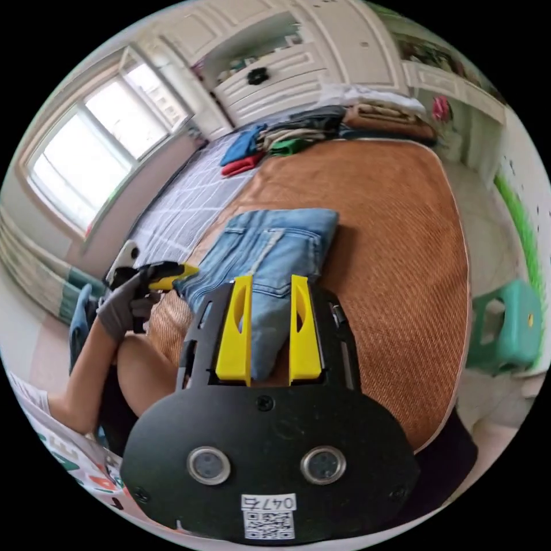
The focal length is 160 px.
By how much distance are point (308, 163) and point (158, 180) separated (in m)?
1.63

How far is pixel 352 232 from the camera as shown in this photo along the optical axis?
0.818ft

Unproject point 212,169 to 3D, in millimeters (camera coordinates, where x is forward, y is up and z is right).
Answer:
(822, 639, -382)

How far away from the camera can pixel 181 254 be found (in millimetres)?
457

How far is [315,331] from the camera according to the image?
0.248 feet

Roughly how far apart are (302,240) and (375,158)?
36.9cm

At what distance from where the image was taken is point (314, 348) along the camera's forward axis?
68 mm

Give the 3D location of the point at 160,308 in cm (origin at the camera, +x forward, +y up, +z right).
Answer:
(37.2, -8.9, -31.6)

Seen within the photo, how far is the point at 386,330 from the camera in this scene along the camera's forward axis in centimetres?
16.1

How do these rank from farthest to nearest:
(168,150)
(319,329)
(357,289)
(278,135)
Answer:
(168,150) → (278,135) → (357,289) → (319,329)

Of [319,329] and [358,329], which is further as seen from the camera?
[358,329]

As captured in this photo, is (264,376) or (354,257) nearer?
(264,376)

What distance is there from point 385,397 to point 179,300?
1.424 feet

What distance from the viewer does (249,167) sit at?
560mm

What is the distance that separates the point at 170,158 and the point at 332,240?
1916mm

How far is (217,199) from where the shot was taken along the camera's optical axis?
0.56 metres

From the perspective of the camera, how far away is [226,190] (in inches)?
22.13

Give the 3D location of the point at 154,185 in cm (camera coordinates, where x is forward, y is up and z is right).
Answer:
(120.5, 90.2, -120.8)

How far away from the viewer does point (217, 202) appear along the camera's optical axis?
54.1 cm

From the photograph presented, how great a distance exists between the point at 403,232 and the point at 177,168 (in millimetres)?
1989

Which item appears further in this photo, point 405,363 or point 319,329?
point 405,363

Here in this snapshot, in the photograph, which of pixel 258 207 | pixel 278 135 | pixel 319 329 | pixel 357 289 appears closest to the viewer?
pixel 319 329

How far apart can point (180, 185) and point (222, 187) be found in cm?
74.1
